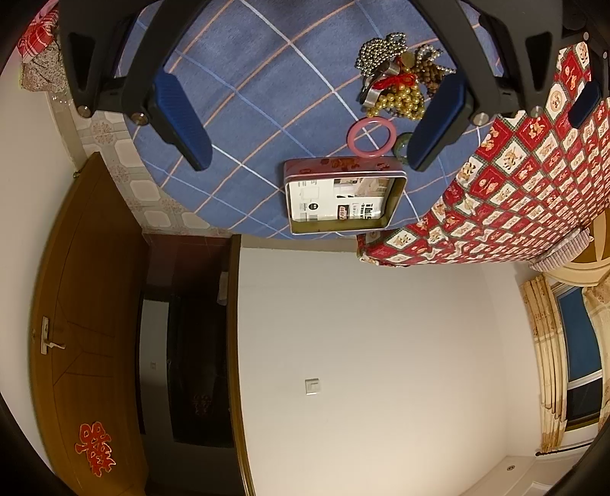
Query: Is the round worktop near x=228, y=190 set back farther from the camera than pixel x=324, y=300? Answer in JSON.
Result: {"value": false}
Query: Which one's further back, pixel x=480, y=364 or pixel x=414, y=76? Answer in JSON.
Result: {"value": "pixel x=480, y=364"}
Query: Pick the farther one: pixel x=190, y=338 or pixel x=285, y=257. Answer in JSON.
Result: {"value": "pixel x=190, y=338"}
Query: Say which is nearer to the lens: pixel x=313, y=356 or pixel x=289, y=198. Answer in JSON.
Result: {"value": "pixel x=289, y=198"}
